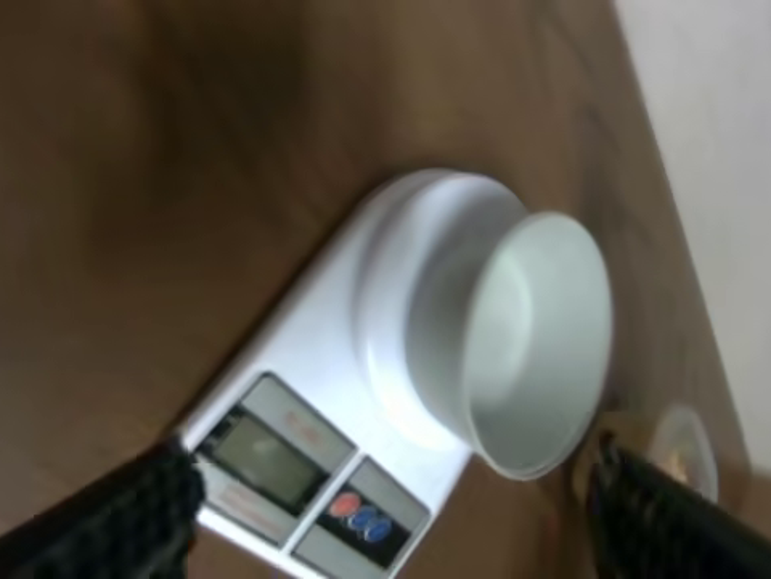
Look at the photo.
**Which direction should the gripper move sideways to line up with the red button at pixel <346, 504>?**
left

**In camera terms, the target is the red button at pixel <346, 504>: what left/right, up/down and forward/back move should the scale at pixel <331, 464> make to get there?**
0.6 centimeters to the right, 2.3 centimeters down, 1.0 centimeters forward

